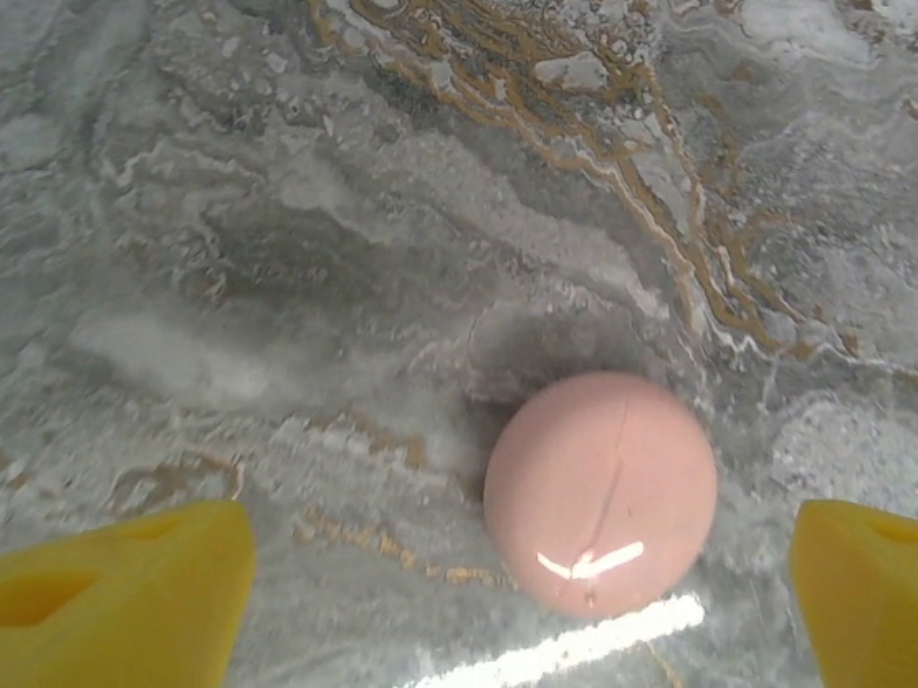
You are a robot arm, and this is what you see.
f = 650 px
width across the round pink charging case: 4.7 centimeters.
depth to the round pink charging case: 12.2 centimeters.
